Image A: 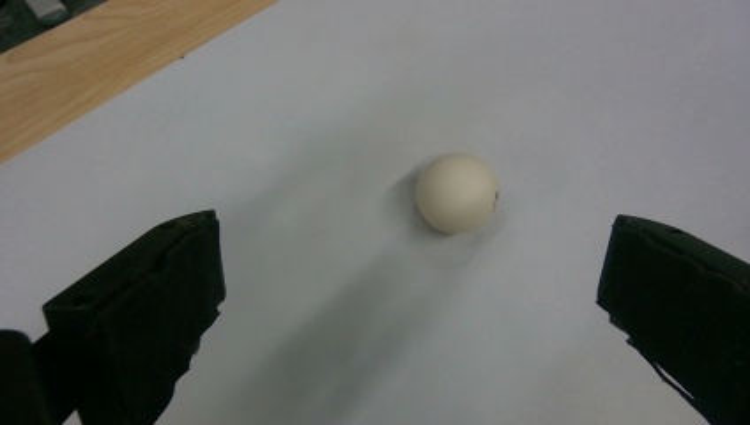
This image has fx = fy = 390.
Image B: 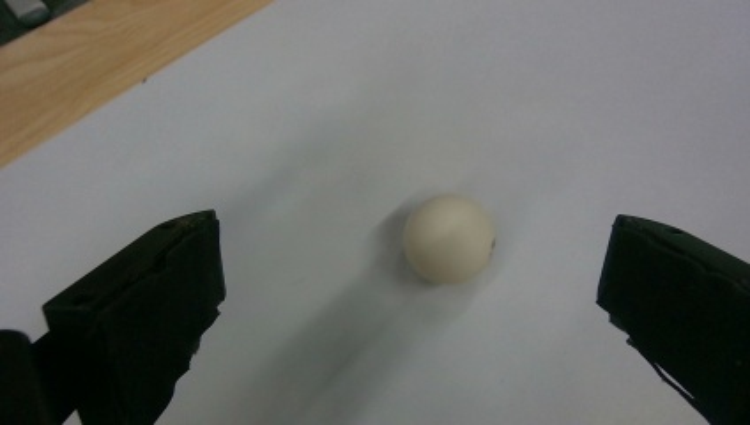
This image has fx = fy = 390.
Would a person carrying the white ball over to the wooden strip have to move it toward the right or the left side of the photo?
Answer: left
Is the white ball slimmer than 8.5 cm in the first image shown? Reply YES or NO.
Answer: YES
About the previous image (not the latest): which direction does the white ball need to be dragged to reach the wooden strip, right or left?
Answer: left
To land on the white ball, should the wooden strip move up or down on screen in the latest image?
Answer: down
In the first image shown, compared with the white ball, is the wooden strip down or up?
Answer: up
